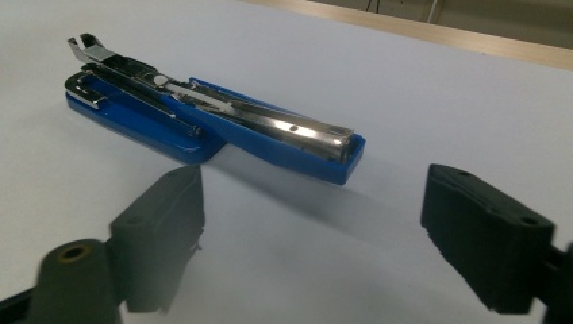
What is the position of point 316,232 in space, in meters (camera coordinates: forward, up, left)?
(0.142, -0.034, -0.015)

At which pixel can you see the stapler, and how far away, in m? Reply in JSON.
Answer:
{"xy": [208, 115], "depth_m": 0.153}

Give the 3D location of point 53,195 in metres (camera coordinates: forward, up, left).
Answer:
(0.159, -0.018, 0.127)

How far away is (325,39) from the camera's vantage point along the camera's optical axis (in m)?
0.282

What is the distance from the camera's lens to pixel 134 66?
19.0cm

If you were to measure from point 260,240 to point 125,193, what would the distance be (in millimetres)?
80

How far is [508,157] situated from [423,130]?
5.0cm

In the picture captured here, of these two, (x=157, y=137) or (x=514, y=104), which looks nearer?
(x=157, y=137)

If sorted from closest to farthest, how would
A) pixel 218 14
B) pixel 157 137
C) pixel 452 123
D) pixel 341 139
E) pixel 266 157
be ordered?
1. pixel 341 139
2. pixel 266 157
3. pixel 157 137
4. pixel 452 123
5. pixel 218 14

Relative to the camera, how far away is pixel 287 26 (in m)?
0.304

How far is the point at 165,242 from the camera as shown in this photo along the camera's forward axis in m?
0.067

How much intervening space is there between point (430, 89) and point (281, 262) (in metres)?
0.176

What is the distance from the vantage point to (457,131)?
190mm

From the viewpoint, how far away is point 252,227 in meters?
0.144

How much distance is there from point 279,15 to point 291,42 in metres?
0.069

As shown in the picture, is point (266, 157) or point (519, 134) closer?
point (266, 157)

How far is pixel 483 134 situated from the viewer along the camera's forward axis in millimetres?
188

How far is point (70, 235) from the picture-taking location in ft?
0.466
